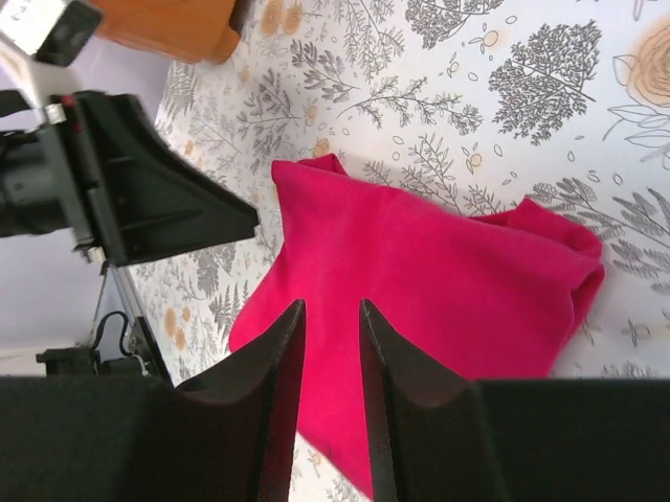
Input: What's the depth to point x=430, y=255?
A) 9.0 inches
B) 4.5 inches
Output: A
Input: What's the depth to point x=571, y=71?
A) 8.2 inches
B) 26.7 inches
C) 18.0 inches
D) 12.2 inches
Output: A
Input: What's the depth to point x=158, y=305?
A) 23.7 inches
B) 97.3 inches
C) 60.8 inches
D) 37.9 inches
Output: A
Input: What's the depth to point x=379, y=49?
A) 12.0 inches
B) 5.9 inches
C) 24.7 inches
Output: A
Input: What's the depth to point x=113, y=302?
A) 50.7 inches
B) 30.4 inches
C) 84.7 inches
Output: B
